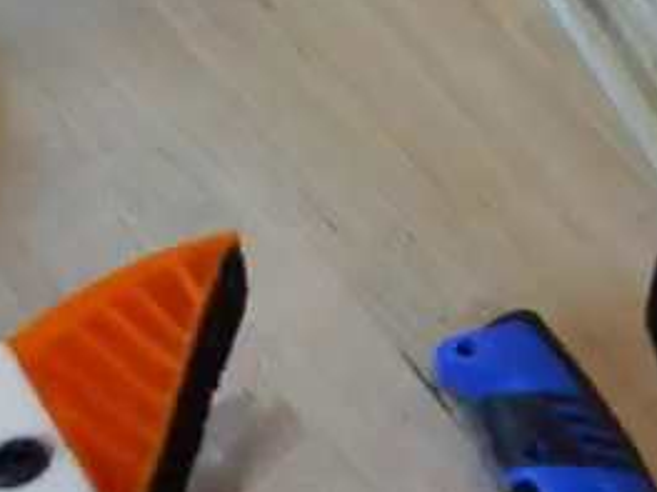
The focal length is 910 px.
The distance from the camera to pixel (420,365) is 34.0 centimeters.
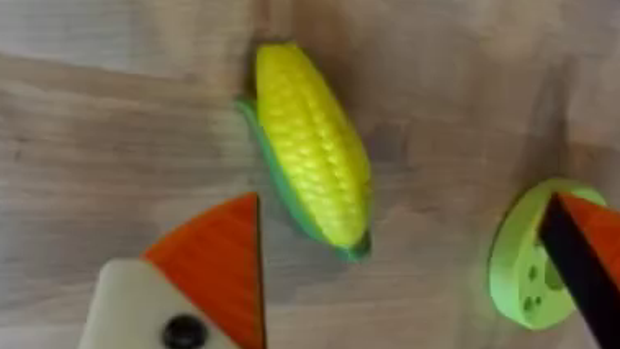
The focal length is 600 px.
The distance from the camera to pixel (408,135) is 28.2 centimeters.
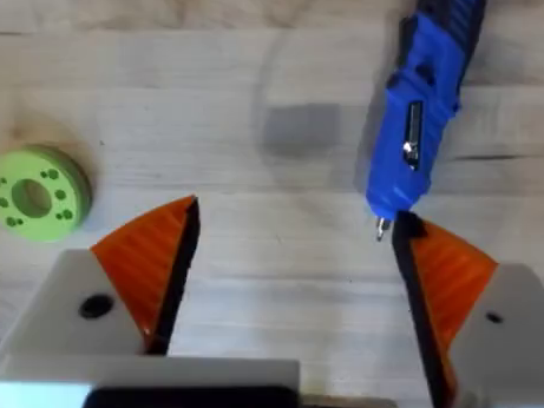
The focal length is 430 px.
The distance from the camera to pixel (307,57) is 33.4 centimeters.
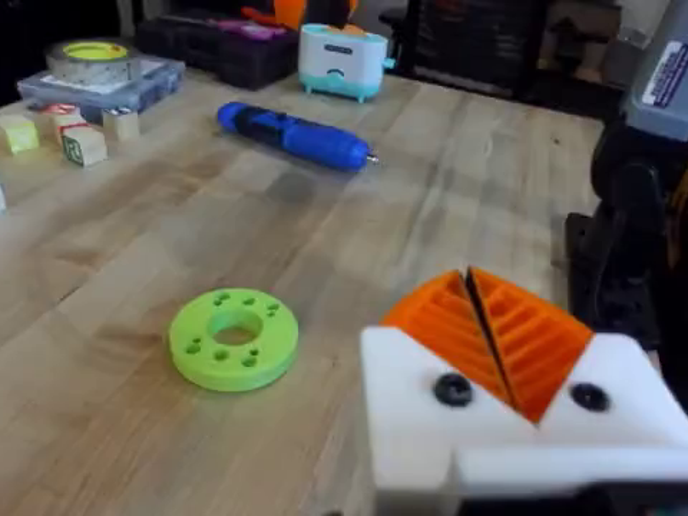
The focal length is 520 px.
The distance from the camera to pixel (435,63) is 189.2 centimeters.
